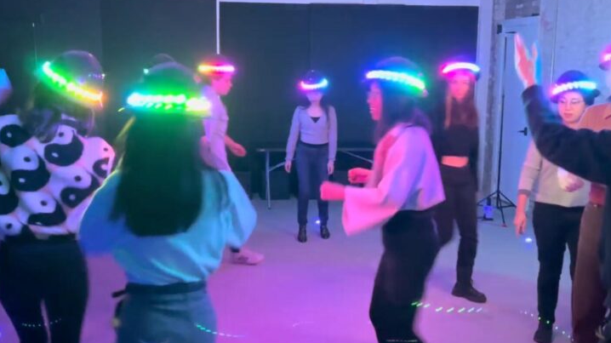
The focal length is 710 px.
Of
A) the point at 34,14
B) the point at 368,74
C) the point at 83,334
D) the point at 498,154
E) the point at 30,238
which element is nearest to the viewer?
the point at 30,238

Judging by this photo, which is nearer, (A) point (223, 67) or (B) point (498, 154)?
(A) point (223, 67)

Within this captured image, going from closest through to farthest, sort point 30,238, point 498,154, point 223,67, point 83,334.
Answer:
point 30,238, point 83,334, point 223,67, point 498,154

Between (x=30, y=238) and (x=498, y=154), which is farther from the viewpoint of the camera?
(x=498, y=154)

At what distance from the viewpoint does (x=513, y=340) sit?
414cm

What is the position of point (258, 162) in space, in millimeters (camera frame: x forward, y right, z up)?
(9191, -610, 120)

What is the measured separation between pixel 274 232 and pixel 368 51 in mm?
3206

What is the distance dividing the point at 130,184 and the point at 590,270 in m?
2.12

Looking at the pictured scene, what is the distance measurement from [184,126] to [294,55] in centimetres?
739

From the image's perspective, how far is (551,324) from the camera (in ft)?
13.5

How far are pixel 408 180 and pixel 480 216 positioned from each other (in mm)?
5484

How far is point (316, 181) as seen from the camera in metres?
6.74

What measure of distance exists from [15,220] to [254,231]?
477 centimetres

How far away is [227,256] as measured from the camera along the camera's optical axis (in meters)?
6.09

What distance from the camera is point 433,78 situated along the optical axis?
361 inches

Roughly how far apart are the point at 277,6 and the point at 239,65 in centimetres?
87

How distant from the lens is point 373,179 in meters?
2.88

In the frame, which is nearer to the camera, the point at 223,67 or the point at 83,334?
the point at 83,334

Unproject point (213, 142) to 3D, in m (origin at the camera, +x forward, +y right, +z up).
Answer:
(5.07, -0.66, 0.21)

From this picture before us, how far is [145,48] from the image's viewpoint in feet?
27.8

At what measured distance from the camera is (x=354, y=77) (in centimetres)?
924

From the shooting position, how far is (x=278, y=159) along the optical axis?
9090 millimetres

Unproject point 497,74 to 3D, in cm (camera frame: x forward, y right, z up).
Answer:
(920, 247, 125)
